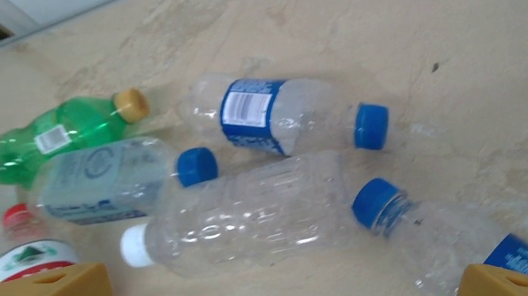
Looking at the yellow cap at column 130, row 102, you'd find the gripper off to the right in this shot.
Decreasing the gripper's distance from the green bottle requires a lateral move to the left.
